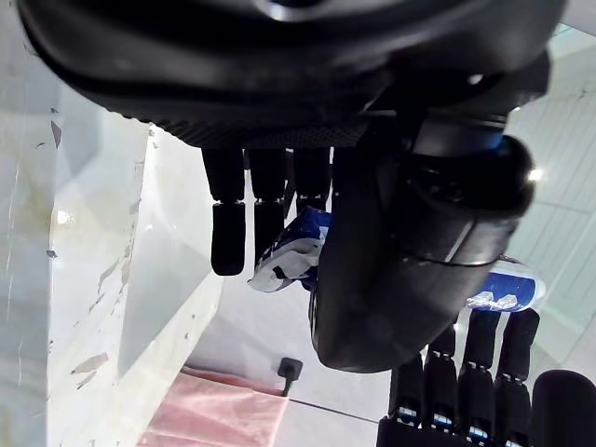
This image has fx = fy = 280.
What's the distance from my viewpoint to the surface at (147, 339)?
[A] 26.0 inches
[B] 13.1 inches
B

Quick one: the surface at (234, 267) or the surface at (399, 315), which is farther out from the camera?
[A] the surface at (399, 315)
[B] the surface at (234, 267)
B

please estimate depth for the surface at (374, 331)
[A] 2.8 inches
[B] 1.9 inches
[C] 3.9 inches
A

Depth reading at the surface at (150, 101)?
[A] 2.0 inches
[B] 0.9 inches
A

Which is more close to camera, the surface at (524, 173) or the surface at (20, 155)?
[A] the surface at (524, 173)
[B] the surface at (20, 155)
A

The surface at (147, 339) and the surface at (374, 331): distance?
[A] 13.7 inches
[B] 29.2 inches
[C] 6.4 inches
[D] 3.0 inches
A

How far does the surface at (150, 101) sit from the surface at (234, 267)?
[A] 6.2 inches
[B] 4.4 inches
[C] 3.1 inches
B

